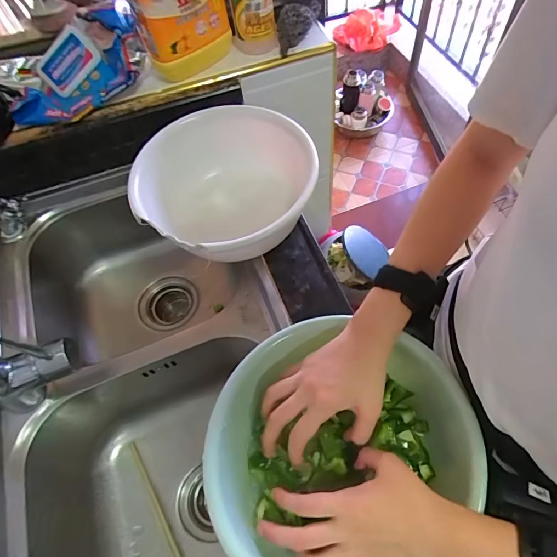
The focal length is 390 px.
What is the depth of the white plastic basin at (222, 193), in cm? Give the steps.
Edge pixels: (126, 184), (316, 184)
True size ≈ 28.1 cm
Apparent size = 316 - 126 = 190 px
Depth = focal length * true size / apparent size = 390 * 28.1 / 190 = 57.7 cm
